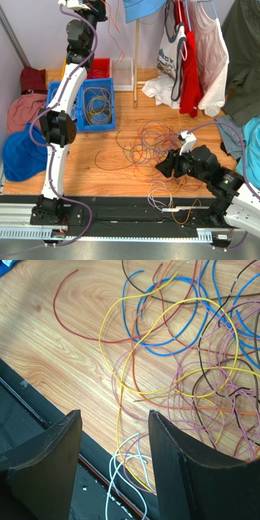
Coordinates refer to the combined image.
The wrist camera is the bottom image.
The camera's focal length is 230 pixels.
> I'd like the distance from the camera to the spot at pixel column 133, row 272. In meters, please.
0.314 m
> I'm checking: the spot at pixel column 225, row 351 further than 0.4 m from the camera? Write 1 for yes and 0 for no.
0
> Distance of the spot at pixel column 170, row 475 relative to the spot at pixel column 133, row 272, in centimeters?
29.6 cm
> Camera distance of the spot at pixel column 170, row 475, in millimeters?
88 mm
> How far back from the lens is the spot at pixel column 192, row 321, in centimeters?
27.0 cm
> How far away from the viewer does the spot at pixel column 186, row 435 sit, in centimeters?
10.1 cm
